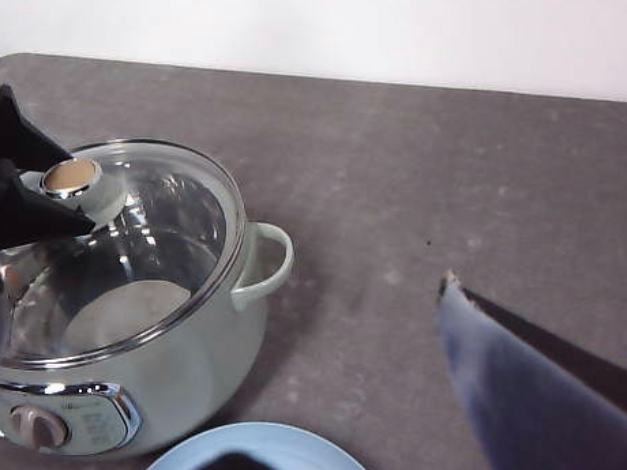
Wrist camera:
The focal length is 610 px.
Does a leftward nudge carry the steamer located at [187, 364] away from the centre or toward the centre of the image?
A: toward the centre
B: away from the centre
B

If the right side of the image is trimmed away right up to the gripper, is the lid located at [147, 247] removed?
A: yes
B: no
B

In standard image coordinates, where y grows downward, which of the lid located at [147, 247] or the steamer located at [187, 364] has the larger y value?
A: the lid
B: the steamer
B

